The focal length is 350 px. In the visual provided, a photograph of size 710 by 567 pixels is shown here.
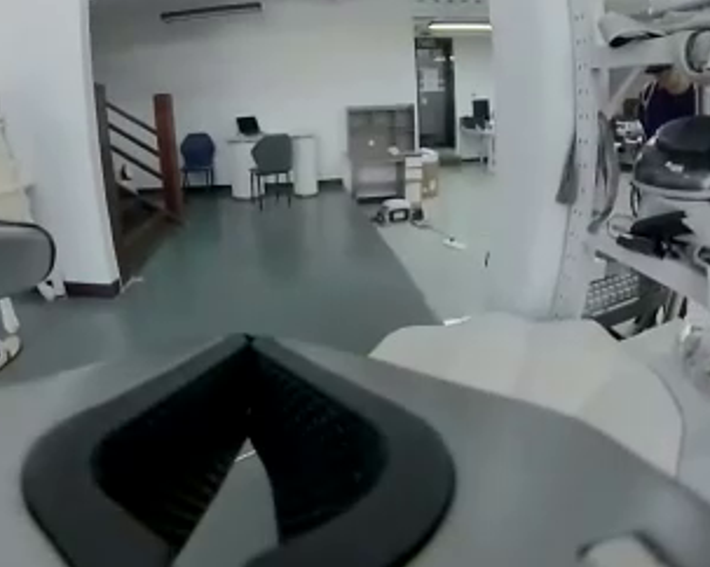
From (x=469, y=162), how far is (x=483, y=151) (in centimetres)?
29.5

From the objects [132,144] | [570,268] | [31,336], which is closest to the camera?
[570,268]

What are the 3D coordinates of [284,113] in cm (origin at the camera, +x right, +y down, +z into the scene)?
(-76.7, -197.0, 374.8)

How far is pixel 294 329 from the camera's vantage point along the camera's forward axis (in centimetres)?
176.7

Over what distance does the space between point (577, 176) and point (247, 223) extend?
9.022 ft

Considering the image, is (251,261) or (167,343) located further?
(251,261)

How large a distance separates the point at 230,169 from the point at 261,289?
2292 millimetres

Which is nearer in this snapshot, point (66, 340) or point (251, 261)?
point (66, 340)

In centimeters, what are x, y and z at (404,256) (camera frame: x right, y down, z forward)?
(41.7, -21.9, 309.2)

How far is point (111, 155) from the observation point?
162.8 centimetres

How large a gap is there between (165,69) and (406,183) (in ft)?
10.67

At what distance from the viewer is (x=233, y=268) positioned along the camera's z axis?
2.30 metres

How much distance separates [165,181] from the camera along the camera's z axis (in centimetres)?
279.2

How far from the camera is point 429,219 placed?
156.90 inches

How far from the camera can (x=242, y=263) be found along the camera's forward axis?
7.754 feet

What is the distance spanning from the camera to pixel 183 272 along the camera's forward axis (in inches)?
85.88

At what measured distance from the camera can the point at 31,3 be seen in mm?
929

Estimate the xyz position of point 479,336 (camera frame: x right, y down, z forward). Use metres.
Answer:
(0.328, 0.146, 0.994)

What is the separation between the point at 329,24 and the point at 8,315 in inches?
164.56

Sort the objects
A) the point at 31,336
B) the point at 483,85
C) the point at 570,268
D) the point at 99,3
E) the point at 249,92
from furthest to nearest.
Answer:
the point at 483,85 → the point at 249,92 → the point at 99,3 → the point at 31,336 → the point at 570,268

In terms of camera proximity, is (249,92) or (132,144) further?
(249,92)

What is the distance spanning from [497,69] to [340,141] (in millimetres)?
3428

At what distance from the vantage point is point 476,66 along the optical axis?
4635mm
